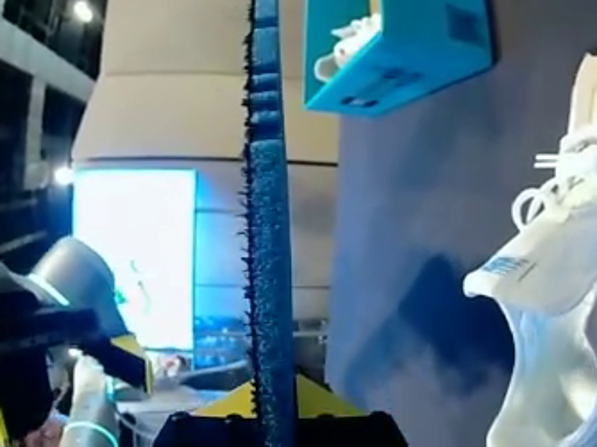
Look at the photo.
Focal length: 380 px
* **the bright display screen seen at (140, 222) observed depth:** 179.5 cm
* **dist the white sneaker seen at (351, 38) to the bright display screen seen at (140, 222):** 153.8 cm
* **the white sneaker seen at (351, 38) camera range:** 50.5 cm
